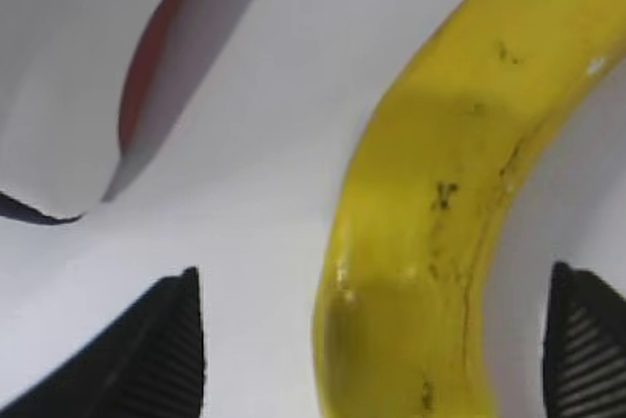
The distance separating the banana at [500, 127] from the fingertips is 5 cm.
